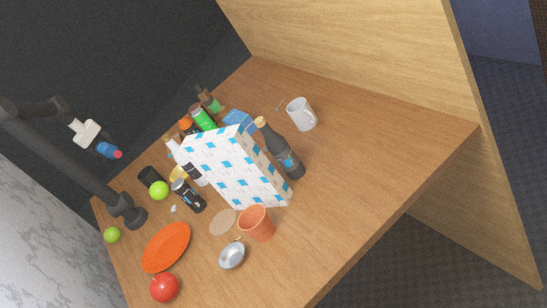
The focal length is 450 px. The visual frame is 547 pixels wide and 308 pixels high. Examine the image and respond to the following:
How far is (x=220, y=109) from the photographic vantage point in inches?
73.78

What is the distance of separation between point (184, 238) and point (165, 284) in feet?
0.727

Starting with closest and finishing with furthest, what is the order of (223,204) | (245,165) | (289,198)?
(245,165)
(289,198)
(223,204)

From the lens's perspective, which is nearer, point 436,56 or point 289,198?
point 436,56

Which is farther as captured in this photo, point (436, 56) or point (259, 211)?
point (259, 211)

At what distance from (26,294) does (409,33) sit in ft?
3.732

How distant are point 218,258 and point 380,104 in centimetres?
67.7

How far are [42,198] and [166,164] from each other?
0.505 metres

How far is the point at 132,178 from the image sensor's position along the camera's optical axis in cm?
193.6

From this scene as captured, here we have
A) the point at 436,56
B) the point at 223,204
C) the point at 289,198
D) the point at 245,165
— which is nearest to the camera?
the point at 436,56

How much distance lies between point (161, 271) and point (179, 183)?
0.903ft

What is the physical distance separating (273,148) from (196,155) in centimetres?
21.9

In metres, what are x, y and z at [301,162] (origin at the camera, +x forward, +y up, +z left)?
(1.343, -0.025, -0.084)

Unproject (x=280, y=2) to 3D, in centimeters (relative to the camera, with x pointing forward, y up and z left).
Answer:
(150.6, 51.3, -2.4)

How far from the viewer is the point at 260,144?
1.589 m

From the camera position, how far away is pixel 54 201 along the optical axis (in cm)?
187.2

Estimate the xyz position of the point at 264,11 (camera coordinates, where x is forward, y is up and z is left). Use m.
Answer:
(1.677, 0.535, 0.036)

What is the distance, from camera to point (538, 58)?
229.9 centimetres

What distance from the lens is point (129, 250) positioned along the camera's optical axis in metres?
1.557

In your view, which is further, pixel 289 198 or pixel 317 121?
pixel 317 121

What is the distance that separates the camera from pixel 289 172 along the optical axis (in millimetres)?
1328

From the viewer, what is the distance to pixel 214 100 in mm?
1857

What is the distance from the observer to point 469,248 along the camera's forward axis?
5.953 ft
